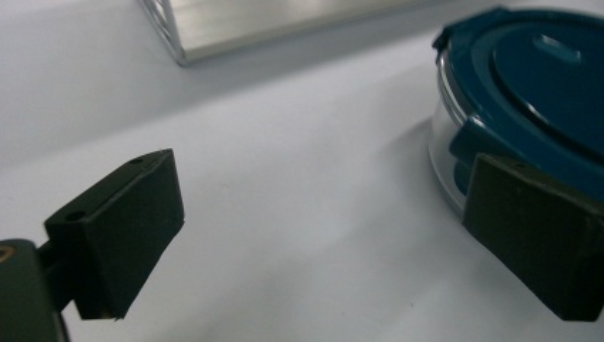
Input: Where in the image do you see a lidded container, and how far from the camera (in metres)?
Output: (526,91), 0.127 m
